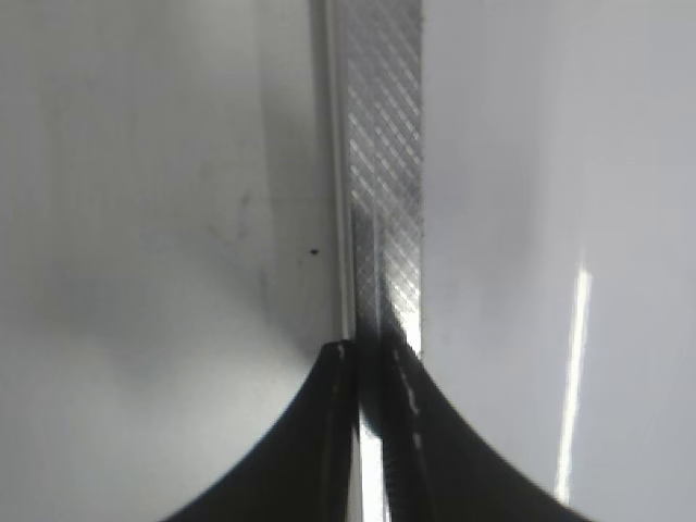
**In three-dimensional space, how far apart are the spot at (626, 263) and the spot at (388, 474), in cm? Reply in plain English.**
The distance of the spot at (626, 263) from the spot at (388, 474) is about 7.5cm.

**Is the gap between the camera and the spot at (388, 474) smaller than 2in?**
No

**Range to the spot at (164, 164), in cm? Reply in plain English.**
Along the camera's viewing axis, the spot at (164, 164) is 10.0cm out.

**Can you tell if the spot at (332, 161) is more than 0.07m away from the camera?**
Yes

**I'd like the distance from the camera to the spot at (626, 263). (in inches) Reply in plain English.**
In camera coordinates, the spot at (626, 263) has a depth of 5.0in.

